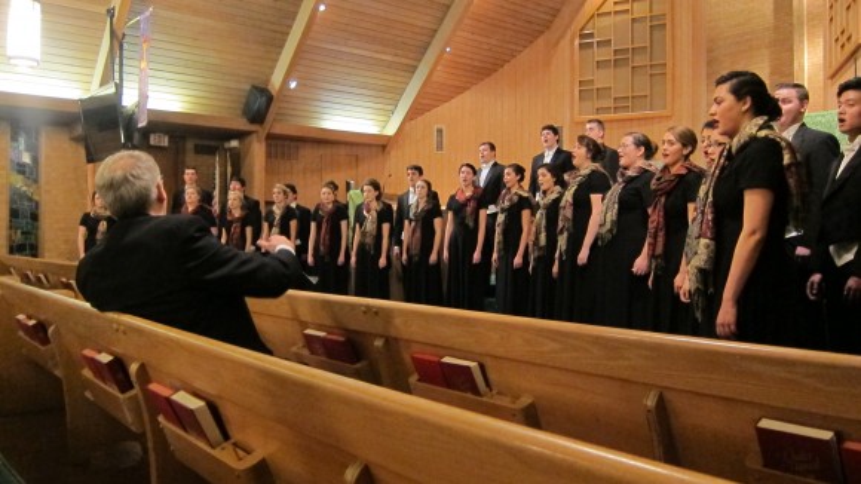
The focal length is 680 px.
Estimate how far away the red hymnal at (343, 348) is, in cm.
181.9
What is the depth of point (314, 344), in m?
1.927
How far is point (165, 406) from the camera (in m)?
1.438
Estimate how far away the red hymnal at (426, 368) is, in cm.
148.5
